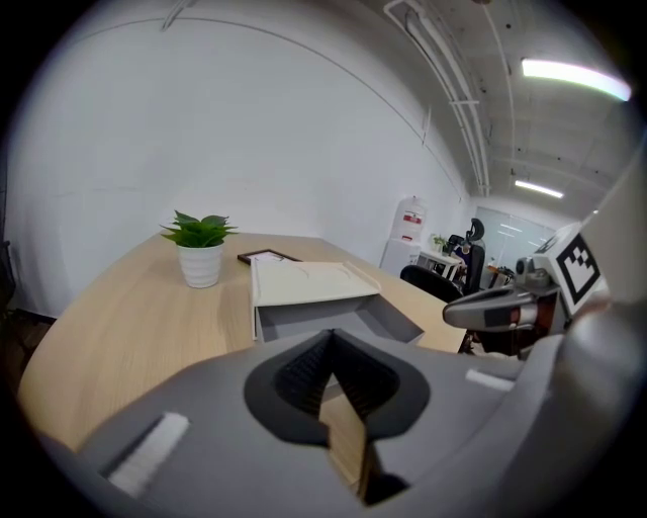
**Question:** What distance is the box at (306, 279) from the camera at in metres? A rough figure will do. Leave out the unit.
**Answer:** 0.28

**Question:** Which one is deeper in the image, point (210, 162) or point (397, 331)?
**Answer:** point (210, 162)

**Question:** Say which is more distant from the camera: point (296, 199) or point (424, 133).
**Answer:** point (424, 133)

**Question:** How far does point (442, 304) lie from the point of view of this shot in metres? A rough figure will do. Leave out the unit.
**Answer:** 0.45

**Question:** Give me the depth of point (375, 174). (Unit: metres) A rough figure will do. Leave out the unit.
**Answer:** 1.21

**Question:** Camera distance of point (243, 260) in metres? A rough figure will do. Leave out the unit.
**Answer:** 0.46

**Question:** What distance separates point (442, 304) from point (296, 199) in metres? A rough figure will do. Leave out the unit.
**Answer:** 0.94

